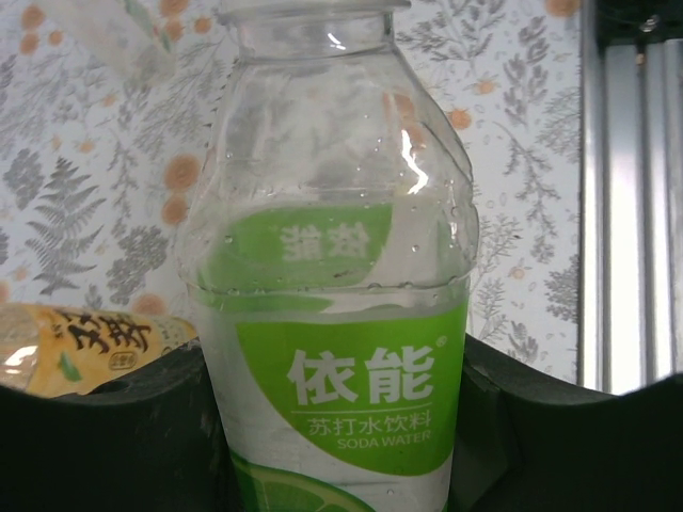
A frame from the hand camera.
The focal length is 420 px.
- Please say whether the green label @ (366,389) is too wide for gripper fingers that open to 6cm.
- No
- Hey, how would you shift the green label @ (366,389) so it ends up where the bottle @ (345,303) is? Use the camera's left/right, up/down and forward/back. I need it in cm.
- Left 0.4cm, then up 1.6cm, then back 0.6cm
